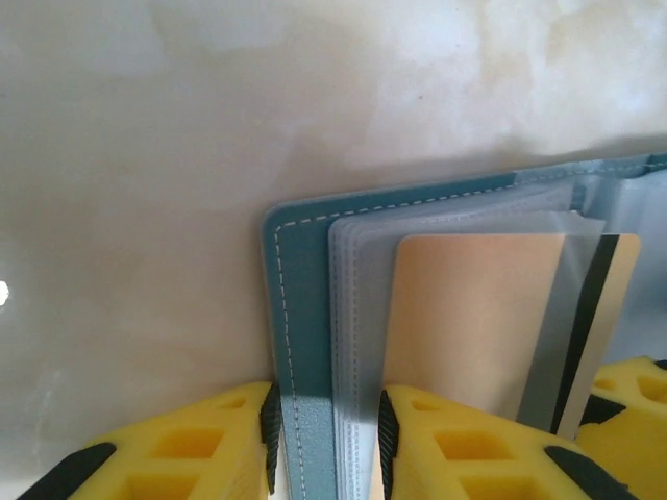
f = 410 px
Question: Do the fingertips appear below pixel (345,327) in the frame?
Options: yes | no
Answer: yes

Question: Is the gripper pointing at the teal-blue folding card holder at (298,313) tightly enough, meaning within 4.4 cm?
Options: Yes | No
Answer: Yes

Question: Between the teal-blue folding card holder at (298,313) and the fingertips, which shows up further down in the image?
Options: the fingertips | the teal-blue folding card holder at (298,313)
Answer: the fingertips

